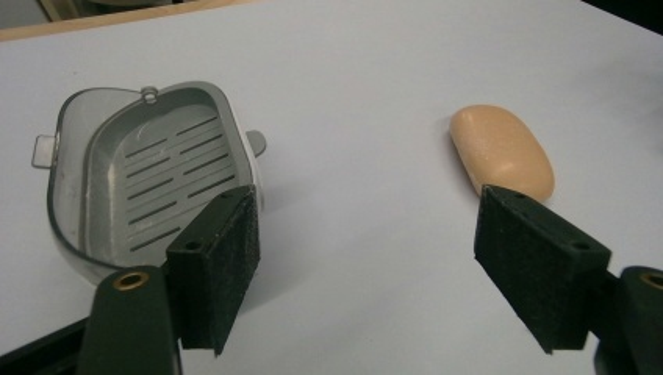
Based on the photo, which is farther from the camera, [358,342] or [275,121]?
[275,121]

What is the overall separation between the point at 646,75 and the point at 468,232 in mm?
303

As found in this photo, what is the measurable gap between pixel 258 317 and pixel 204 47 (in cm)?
27.0

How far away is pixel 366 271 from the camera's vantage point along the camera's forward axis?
0.19 meters

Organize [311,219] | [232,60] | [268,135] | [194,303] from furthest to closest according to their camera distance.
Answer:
[232,60] > [268,135] > [311,219] > [194,303]

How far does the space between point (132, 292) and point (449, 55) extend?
1.172 ft

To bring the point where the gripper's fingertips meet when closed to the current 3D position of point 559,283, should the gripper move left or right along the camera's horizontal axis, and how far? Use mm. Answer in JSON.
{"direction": "right", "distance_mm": 36}

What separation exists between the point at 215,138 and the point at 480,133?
0.17 metres

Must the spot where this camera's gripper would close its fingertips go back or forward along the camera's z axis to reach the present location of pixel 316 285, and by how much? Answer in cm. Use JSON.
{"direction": "forward", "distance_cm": 6.9}

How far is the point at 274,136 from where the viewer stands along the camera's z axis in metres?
0.25

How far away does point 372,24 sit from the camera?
0.38m

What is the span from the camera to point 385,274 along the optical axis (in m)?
0.19

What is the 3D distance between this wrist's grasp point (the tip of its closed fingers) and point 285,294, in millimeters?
87

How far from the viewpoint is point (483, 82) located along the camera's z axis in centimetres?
31.7

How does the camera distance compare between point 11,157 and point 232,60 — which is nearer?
point 11,157

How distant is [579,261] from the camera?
6.4 centimetres

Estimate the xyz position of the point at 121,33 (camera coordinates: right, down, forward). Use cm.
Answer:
(-21.0, -15.4, 33.5)

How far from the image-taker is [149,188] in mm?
180

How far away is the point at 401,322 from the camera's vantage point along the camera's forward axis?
0.17m

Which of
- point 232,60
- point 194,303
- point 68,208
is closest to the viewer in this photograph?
point 194,303

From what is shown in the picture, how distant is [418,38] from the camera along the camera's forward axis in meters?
0.36

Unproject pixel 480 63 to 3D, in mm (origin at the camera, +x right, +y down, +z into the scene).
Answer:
(149, -125, 338)

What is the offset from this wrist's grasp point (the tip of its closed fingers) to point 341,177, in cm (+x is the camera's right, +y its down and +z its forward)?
(-0.3, -1.5, 11.8)

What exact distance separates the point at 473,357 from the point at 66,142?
22.1 centimetres

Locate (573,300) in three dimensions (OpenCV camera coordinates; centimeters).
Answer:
(4.7, 2.2, 6.6)

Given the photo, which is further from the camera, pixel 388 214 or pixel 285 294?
pixel 388 214

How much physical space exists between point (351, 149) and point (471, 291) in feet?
0.41
